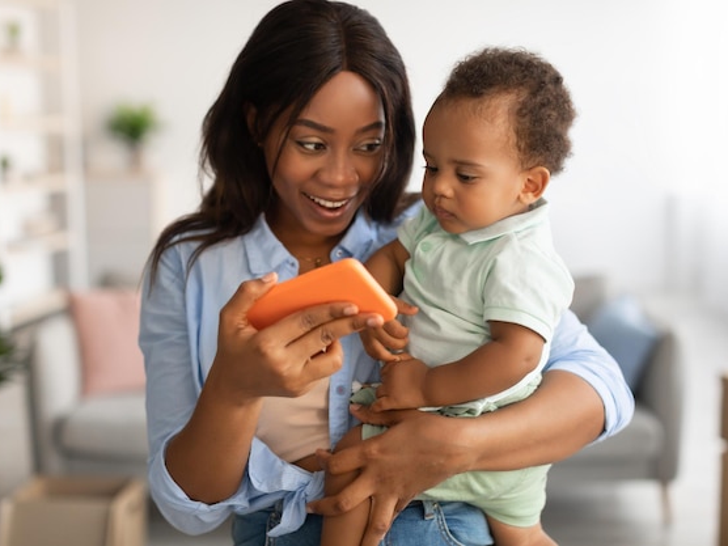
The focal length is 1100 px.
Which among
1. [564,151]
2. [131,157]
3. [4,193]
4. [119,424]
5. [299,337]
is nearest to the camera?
[299,337]

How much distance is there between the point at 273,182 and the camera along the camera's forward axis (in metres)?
1.55

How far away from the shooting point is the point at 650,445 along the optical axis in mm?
3831

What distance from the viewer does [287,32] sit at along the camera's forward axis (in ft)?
4.88

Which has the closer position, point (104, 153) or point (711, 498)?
point (711, 498)

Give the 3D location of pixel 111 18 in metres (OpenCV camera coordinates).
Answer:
(-2.01, -2.03, 8.82)

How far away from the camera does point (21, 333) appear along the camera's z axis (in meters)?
7.04

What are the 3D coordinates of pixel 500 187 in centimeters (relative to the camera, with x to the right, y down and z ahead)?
(18, -11, 142)

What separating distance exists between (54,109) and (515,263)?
7.77 m

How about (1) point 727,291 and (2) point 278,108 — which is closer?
(2) point 278,108

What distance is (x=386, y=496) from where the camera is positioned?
1.34m

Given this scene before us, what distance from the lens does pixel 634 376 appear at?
156 inches

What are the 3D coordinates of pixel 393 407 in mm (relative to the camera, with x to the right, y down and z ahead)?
(37, 168, 1375)

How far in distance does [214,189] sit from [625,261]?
297 inches

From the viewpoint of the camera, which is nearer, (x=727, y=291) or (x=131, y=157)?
(x=727, y=291)

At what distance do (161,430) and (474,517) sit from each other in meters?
0.44

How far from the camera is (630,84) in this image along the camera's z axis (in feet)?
28.5

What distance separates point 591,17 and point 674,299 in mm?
2307

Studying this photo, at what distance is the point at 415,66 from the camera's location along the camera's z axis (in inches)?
344

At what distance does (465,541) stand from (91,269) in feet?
24.1

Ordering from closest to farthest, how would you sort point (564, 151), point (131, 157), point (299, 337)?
point (299, 337) → point (564, 151) → point (131, 157)

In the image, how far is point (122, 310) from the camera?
4.26 metres

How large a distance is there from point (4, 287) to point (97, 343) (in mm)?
3442
